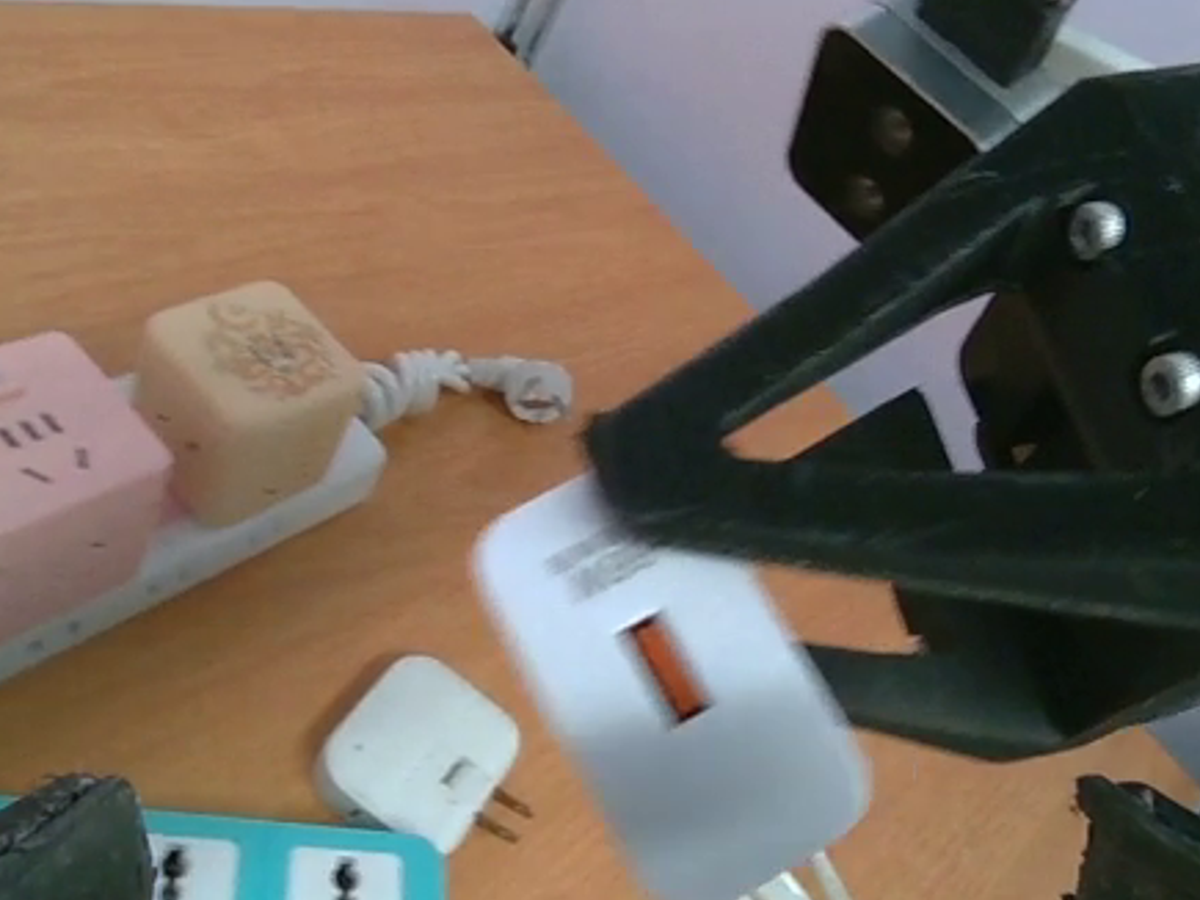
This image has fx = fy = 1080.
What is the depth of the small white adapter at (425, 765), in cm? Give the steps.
Physical size ≈ 7.3 cm
Edge pixels: (356, 707), (513, 838)
Size in pixels = √((513 − 356)² + (838 − 707)²) = 204 px
Depth = focal length × physical size / size in pixels = 1080 × 7.3 / 204 = 38.6 cm
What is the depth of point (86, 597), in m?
0.33
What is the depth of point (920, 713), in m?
0.17
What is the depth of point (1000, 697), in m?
0.18
